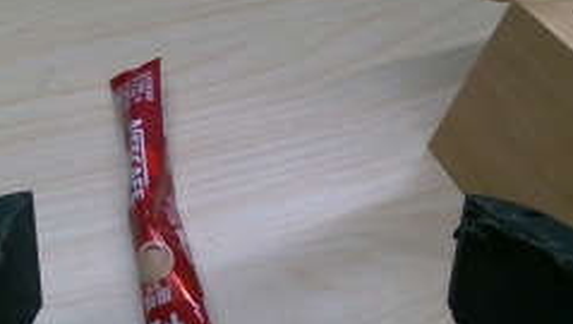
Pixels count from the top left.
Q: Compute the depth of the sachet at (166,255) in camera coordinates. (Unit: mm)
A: 169 mm.
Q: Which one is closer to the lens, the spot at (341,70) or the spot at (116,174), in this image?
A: The spot at (116,174).
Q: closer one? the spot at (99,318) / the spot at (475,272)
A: The spot at (475,272).
